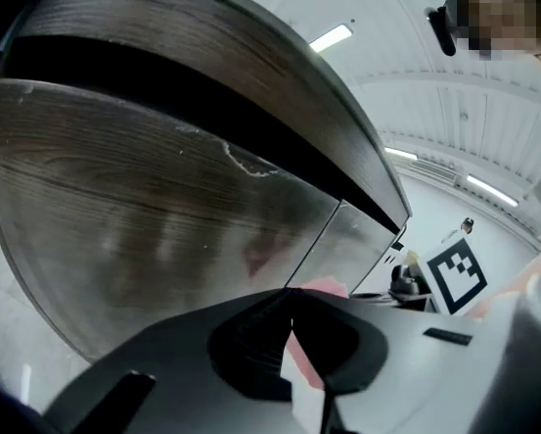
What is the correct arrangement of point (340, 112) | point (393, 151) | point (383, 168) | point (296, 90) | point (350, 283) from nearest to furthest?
1. point (296, 90)
2. point (340, 112)
3. point (383, 168)
4. point (350, 283)
5. point (393, 151)

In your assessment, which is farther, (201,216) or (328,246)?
(328,246)

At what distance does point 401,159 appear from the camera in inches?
126.22

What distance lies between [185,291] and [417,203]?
4.858 meters

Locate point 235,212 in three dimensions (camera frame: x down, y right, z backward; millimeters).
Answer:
(-4, -29, -122)

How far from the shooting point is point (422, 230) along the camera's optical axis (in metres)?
2.647

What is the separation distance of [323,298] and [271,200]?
3.46 inches

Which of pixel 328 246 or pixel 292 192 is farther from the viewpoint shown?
pixel 328 246

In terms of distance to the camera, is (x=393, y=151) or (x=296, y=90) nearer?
(x=296, y=90)

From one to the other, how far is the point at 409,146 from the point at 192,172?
4.380 m

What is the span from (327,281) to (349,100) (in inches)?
7.42

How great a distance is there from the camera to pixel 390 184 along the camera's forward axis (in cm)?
20.5

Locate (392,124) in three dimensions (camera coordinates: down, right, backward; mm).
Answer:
(-2156, 2751, -2414)

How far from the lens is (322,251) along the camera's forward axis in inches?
8.43

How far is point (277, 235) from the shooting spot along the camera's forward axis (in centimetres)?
15.6

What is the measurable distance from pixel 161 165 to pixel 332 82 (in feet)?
0.464

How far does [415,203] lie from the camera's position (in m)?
2.919

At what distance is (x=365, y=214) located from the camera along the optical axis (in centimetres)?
22.0

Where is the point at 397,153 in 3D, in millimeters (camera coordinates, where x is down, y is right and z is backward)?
(-1635, 3156, -2781)

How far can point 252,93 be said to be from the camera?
3.13 inches

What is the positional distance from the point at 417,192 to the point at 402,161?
3.397 feet

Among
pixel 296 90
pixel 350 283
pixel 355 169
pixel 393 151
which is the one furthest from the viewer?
pixel 393 151

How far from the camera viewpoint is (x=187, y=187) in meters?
0.096
